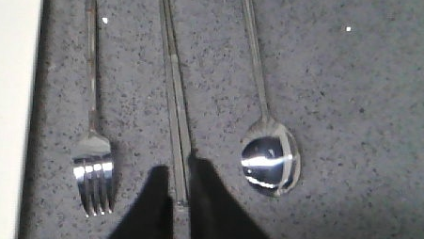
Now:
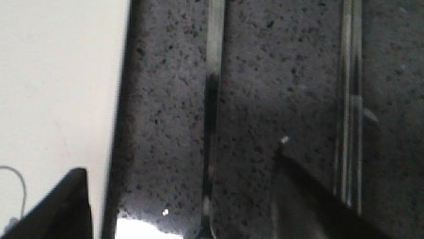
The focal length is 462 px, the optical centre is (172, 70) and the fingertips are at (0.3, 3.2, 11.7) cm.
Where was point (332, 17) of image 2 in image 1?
[157, 26]
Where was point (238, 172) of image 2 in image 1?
[113, 110]
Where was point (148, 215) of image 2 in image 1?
[57, 146]
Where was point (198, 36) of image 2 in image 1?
[83, 48]
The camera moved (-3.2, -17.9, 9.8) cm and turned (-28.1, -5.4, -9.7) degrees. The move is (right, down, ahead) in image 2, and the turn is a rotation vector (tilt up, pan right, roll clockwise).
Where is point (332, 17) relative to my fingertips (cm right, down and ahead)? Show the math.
Same point in image 1: (157, 26)
Lens distortion: small
Corrected for the turn = (157, 26) rotated by (28.1, 5.4, 9.7) degrees = (234, -234)
Parallax in y = -234 - 17 = -251 px
Pixels from centre = -234 - 70 = -304 px
Depth = (focal length * move down - pixels from centre * move ahead) / parallax = (462 * (-17.9) - (-304) * 9.8) / (-251) = (-8269.8 - (-2979.2)) / (-251) = -5290.6 / (-251) = 21.1 cm
Right of the camera = (x - centre x) * depth / focal length = (332 - 172) * 21.1 / 462 = 7.3 cm
Down from the camera = (y - centre y) * depth / focal length = (17 - 70) * 21.1 / 462 = -2.4 cm
Offset = (right, down, depth) - fingertips = (7.3, -2.4, 21.1) - (0.3, 3.2, 11.7) = (7.0, -5.6, 9.4) cm
Between the fingers? no
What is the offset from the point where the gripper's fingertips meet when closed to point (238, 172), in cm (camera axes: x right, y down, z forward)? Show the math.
Same point in image 1: (113, 110)
Lens distortion: small
Corrected for the turn = (113, 110) rotated by (28.1, 5.4, 9.7) degrees = (169, -134)
Parallax in y = -134 - 172 = -306 px
Pixels from centre = -134 - 70 = -204 px
Depth = (focal length * move down - pixels from centre * move ahead) / parallax = (462 * (-17.9) - (-204) * 9.8) / (-306) = (-8269.8 - (-1999.2)) / (-306) = -6270.6 / (-306) = 20.5 cm
Right of the camera = (x - centre x) * depth / focal length = (238 - 172) * 20.5 / 462 = 2.9 cm
Down from the camera = (y - centre y) * depth / focal length = (172 - 70) * 20.5 / 462 = 4.5 cm
Offset = (right, down, depth) - fingertips = (2.9, 4.5, 20.5) - (0.3, 3.2, 11.7) = (2.6, 1.3, 8.8) cm
Between the fingers? no
